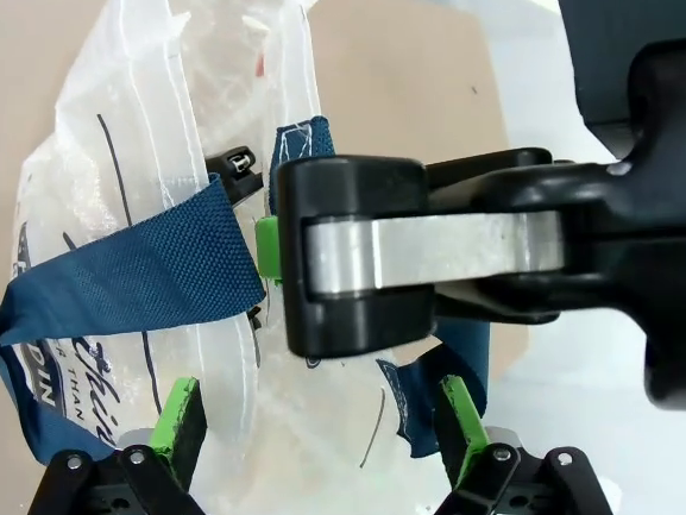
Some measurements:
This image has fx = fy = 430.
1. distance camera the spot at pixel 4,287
274 mm or so.
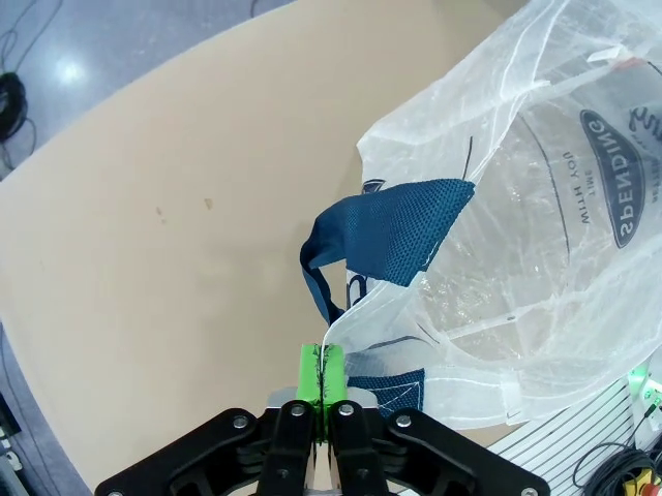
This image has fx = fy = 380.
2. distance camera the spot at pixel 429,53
386 mm or so.
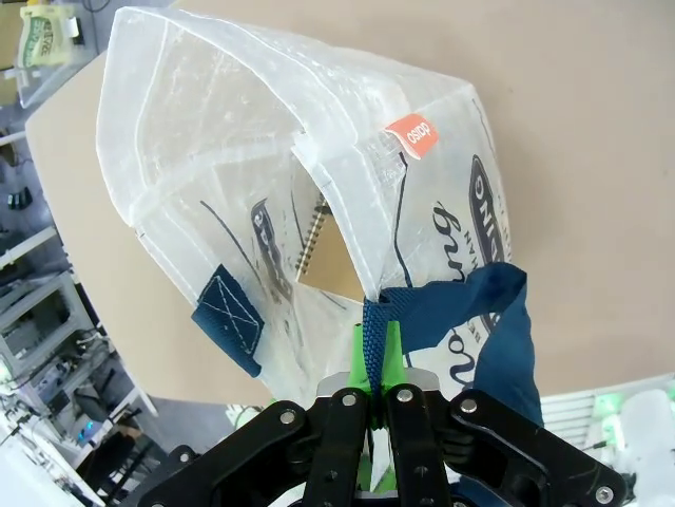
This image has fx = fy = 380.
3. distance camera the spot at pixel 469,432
97 mm or so.
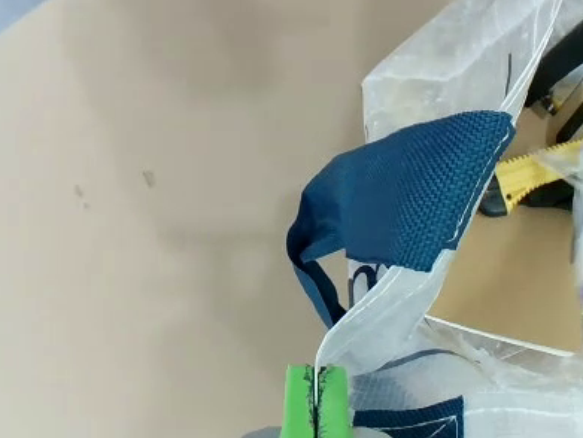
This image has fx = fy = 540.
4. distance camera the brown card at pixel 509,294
328 mm or so.
